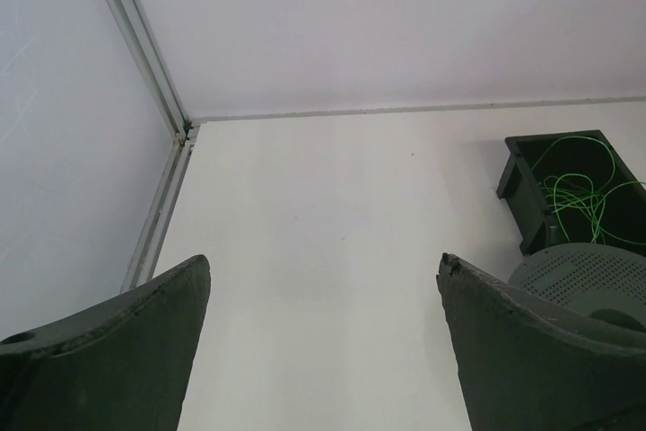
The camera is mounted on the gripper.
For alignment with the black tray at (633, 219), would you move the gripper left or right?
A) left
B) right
B)
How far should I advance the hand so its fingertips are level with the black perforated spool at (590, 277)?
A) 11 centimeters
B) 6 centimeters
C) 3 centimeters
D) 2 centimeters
A)
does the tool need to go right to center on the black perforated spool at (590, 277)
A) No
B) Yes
B)
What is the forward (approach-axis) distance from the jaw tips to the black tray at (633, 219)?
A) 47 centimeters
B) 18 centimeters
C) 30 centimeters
B)
